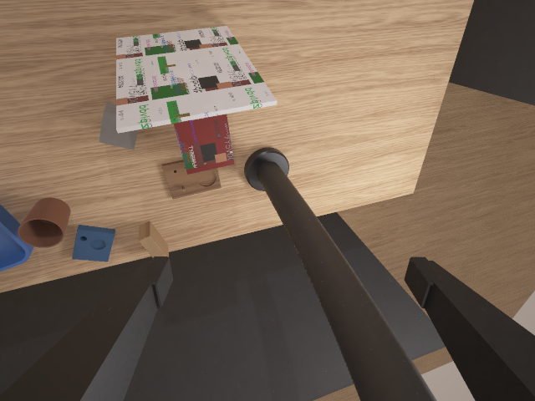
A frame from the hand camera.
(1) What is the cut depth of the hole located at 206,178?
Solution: approximately 4 mm
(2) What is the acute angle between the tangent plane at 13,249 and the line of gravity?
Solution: approximately 89 degrees
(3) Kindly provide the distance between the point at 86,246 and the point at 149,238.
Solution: approximately 121 mm
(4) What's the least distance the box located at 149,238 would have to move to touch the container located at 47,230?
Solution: approximately 112 mm
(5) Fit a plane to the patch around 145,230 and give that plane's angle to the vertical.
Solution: approximately 0 degrees
